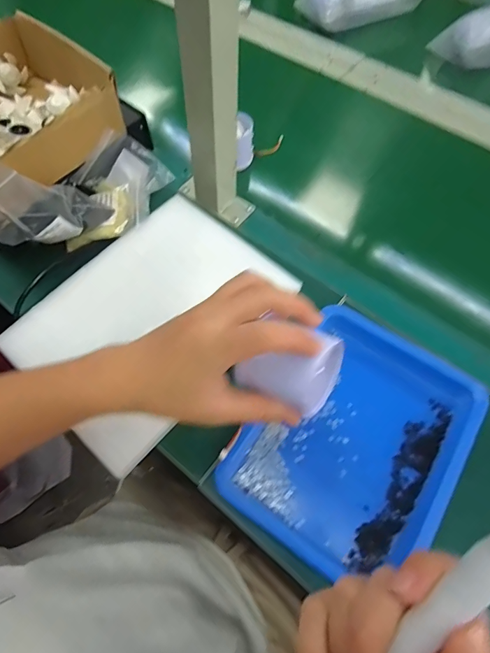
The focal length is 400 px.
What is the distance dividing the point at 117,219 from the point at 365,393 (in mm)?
337

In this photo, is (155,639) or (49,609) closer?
(49,609)

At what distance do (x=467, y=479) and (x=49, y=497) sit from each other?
3.350ft

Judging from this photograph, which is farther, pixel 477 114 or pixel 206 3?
pixel 477 114

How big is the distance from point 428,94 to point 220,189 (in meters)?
0.418

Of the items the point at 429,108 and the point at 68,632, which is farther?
the point at 429,108

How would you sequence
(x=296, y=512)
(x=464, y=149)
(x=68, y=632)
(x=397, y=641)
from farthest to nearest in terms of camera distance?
(x=464, y=149), (x=296, y=512), (x=68, y=632), (x=397, y=641)

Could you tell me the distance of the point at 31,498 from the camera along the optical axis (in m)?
1.016

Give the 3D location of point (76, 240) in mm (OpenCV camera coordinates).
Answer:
(-200, -102, 460)

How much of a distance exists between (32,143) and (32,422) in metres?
0.276

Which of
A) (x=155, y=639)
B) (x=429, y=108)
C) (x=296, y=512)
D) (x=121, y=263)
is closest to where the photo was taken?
(x=155, y=639)

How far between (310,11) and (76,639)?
0.874 metres

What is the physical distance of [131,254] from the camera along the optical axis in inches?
17.54

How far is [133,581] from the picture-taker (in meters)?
0.328

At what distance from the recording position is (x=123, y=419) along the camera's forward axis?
351 millimetres

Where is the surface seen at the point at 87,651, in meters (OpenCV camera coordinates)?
(-0.091, 0.187, 0.230)

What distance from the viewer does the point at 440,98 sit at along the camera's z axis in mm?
640

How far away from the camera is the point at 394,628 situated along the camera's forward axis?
0.175m

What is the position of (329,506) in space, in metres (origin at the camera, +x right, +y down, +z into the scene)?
(0.074, 0.158, 0.357)

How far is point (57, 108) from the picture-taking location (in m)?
0.408

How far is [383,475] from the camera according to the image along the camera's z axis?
14.49 inches

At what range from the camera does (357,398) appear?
0.398 meters

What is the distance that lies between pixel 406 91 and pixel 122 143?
465mm
